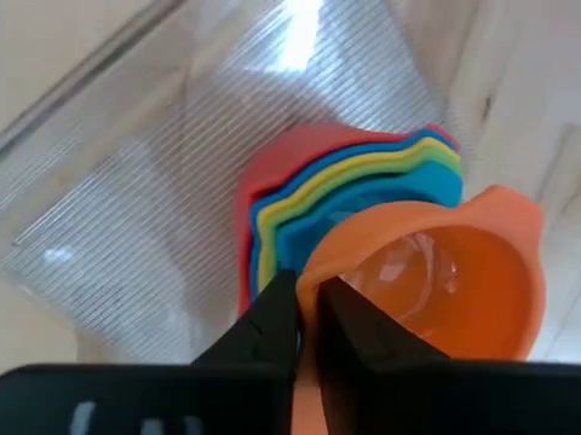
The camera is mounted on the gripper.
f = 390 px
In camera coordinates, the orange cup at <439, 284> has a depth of 14.1 cm.
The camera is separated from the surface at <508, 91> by 20.3 cm.
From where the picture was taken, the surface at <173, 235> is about 18.0 cm away.
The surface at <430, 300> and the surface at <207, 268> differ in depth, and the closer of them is the surface at <430, 300>.
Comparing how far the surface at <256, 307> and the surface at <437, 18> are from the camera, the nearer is the surface at <256, 307>.
